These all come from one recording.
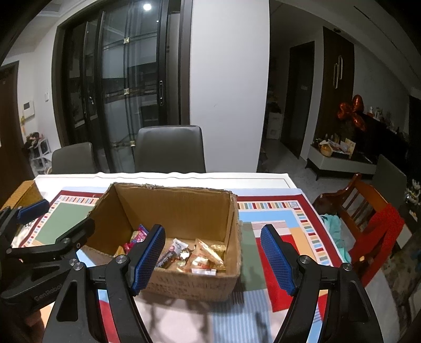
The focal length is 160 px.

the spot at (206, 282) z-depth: 156 mm
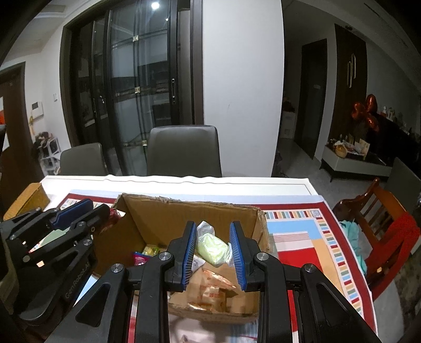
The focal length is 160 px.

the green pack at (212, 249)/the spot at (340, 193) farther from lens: the spot at (340, 193)
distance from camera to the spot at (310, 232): 356 mm
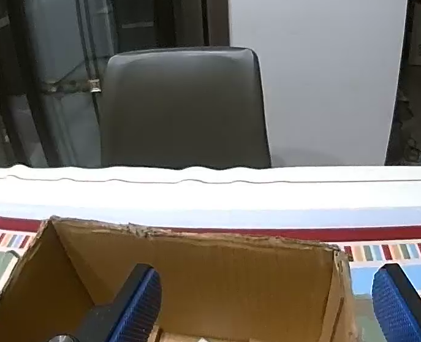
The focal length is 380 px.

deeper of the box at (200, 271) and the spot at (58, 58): the spot at (58, 58)
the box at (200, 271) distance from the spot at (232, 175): 320 mm
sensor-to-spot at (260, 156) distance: 825 mm
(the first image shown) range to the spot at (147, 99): 1198 mm
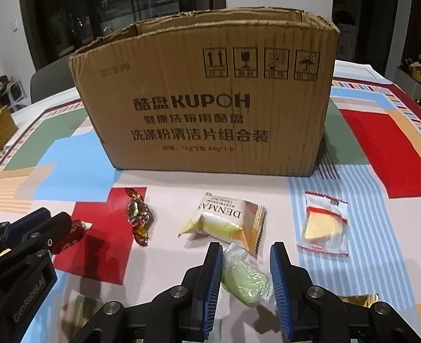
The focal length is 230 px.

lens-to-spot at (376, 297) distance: 115 mm
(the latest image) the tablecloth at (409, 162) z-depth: 210 mm
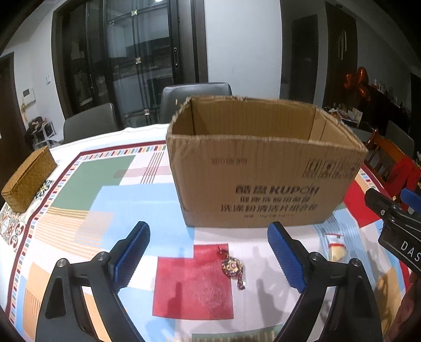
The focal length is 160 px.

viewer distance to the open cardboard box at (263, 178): 157 mm
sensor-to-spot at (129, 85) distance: 1167 mm
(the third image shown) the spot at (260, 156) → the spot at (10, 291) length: 651 mm
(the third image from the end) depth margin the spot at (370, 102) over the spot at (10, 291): 1022 mm
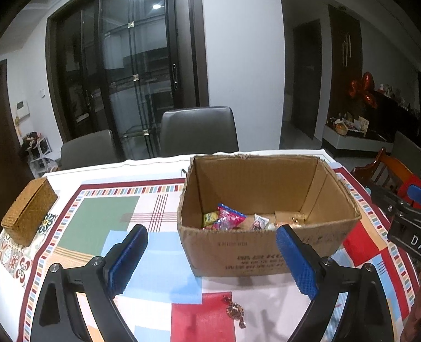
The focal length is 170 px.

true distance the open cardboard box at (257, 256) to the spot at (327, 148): 2562 mm
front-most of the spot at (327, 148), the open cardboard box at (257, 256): the open cardboard box at (257, 256)
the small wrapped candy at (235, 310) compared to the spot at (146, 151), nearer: the small wrapped candy at (235, 310)
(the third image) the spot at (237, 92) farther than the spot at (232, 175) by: 215 mm
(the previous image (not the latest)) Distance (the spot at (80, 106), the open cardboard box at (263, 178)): 2134 mm
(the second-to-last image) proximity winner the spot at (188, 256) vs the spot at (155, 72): the spot at (188, 256)
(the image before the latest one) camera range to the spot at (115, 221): 244 mm
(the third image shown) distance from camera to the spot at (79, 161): 1789 mm
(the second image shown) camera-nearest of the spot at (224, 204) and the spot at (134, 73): the spot at (224, 204)
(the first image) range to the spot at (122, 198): 293 mm
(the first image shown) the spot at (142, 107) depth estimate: 1236 mm
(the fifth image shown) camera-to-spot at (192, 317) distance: 136 mm
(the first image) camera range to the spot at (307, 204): 467 mm
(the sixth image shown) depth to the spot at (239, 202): 331 mm
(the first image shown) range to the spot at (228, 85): 1058 mm
